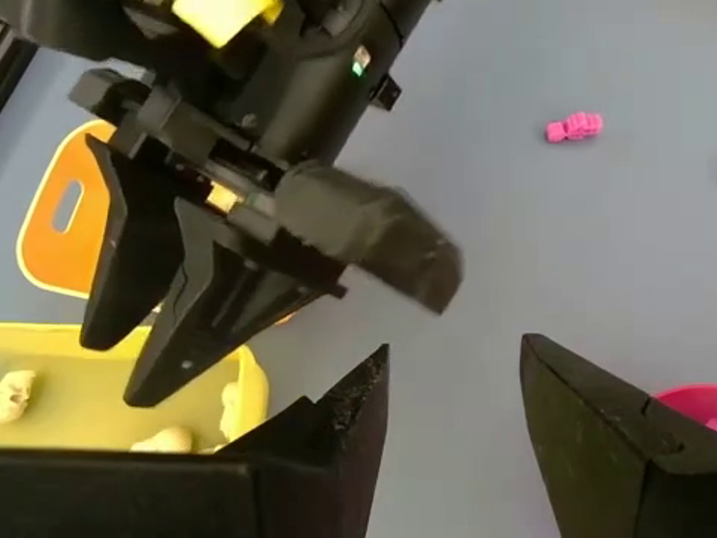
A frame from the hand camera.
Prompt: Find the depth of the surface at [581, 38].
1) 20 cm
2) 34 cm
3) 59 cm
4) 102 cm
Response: 2) 34 cm

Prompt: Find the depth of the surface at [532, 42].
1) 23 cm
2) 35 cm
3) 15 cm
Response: 2) 35 cm

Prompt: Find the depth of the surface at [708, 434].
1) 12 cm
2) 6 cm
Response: 2) 6 cm

